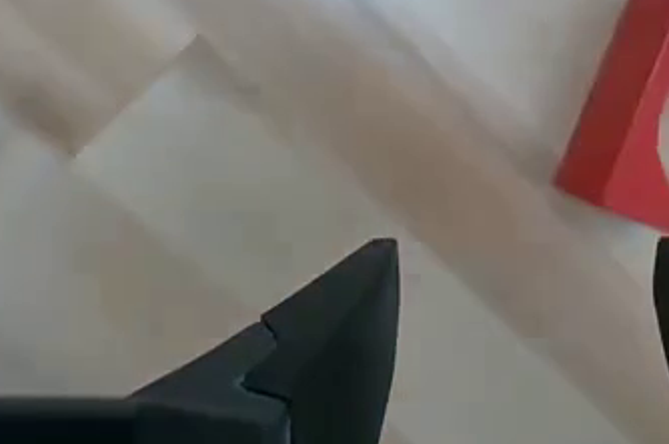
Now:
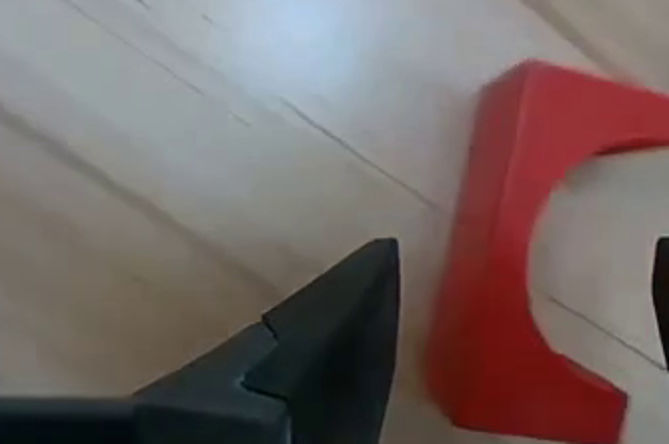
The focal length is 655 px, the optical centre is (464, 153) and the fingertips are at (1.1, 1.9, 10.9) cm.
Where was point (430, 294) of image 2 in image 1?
[569, 134]
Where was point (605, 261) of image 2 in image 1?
out of view
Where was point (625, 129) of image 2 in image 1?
out of view
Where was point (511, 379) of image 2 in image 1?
[636, 187]
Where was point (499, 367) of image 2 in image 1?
[630, 178]
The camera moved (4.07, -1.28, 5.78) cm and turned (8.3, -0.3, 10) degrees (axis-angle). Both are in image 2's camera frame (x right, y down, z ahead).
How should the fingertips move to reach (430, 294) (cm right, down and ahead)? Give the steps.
Match in image 1: (569, 134)
Lens distortion: small
Corrected for the turn = (569, 134) rotated by (-8.3, 0.3, -10) degrees = (576, 210)
Parallax in x = 576 - 430 = 146 px
Pixels from centre = 576 - 464 = 112 px
Depth = (focal length * move right - pixels from centre * move ahead) / parallax = (655 * 4.07 - 112 * 5.78) / 146 = (2665.85 - 647.36) / 146 = 2018.49 / 146 = 13.8 cm
Right of the camera = (x - centre x) * depth / focal length = (430 - 464) * 13.8 / 655 = -0.7 cm
Down from the camera = (y - centre y) * depth / focal length = (294 - 153) * 13.8 / 655 = 3.0 cm
From the fingertips = (right, down, depth) - fingertips = (-0.7, 3.0, 13.8) - (1.1, 1.9, 10.9) = (-1.8, 1.1, 2.9) cm
Between the fingers? no
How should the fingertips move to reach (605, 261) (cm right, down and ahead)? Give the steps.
Match in image 1: out of view, so can't triangulate
Estimated depth ~ 14.6 cm
Right of the camera = (x - centre x) * depth / focal length = (605 - 464) * 14.6 / 655 = 3.1 cm
Down from the camera = (y - centre y) * depth / focal length = (261 - 153) * 14.6 / 655 = 2.4 cm
From the fingertips = (right, down, depth) - fingertips = (3.1, 2.4, 14.6) - (1.1, 1.9, 10.9) = (2.0, 0.5, 3.7) cm
Between the fingers? no
